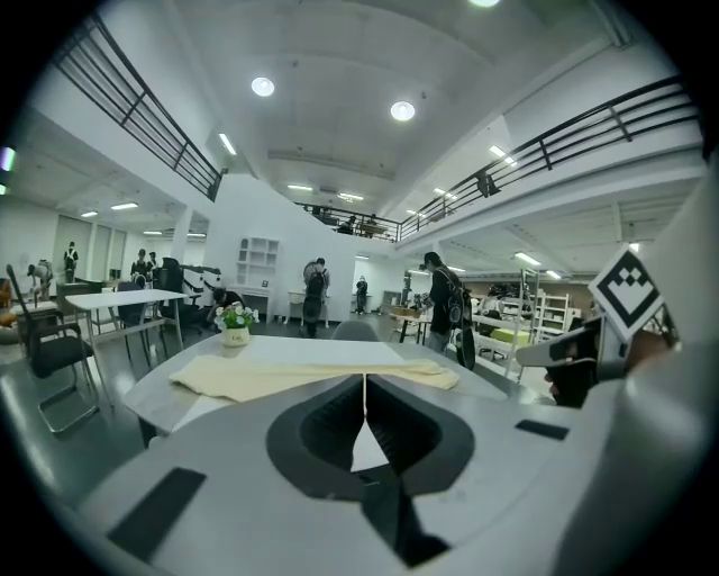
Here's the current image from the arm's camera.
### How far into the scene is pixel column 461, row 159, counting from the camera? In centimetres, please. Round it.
421 cm, roughly.

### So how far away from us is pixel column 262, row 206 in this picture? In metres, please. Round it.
It's 3.72 m away.

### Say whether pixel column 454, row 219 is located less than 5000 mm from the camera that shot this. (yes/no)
Yes

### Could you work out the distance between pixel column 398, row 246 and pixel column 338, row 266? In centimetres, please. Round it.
I get 274 cm.

